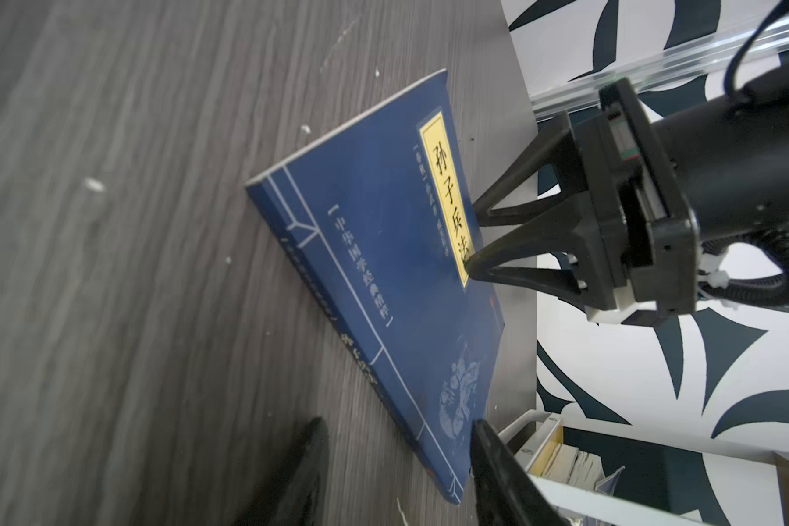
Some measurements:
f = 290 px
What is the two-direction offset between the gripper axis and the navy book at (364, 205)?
You'd move 1.2 cm left and 5.7 cm up.

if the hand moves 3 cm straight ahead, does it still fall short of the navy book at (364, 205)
yes

